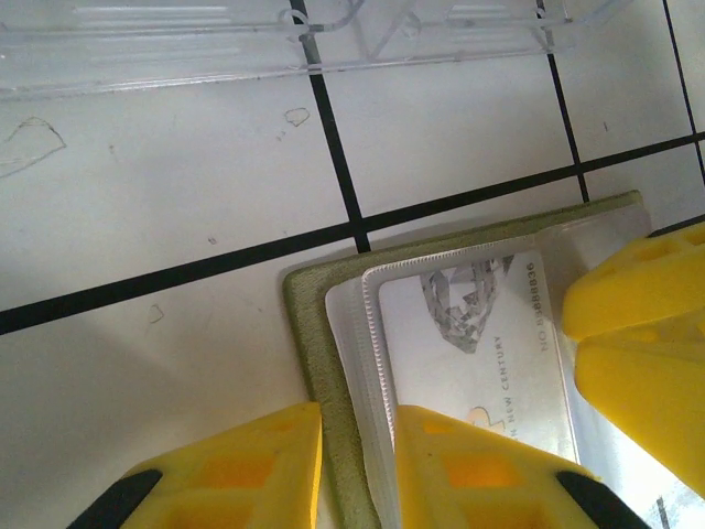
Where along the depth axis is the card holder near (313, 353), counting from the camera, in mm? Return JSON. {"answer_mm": 101}
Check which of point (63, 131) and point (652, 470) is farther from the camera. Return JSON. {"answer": "point (652, 470)"}
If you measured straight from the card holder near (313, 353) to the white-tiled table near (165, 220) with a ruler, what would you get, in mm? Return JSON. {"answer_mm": 43}
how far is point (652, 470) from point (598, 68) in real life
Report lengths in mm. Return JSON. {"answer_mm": 156}
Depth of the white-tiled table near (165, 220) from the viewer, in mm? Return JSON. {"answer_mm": 90}
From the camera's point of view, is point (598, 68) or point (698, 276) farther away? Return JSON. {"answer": "point (598, 68)"}
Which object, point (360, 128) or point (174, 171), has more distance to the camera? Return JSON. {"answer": "point (360, 128)"}
